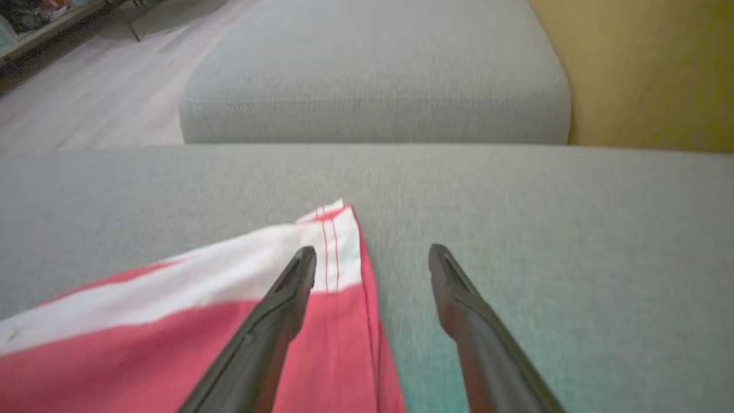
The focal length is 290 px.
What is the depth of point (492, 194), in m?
0.222
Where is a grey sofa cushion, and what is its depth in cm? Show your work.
Position in the image: (332, 70)
Edge pixels: (196, 71), (562, 71)
Size in the image = 562 - 196 = 366 px
Physical size ≈ 55.0 cm
Distance = focal length · physical size / size in the image = 290 · 55.0 / 366 = 43.6 cm
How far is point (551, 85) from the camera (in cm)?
38.2
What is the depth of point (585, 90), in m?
0.335
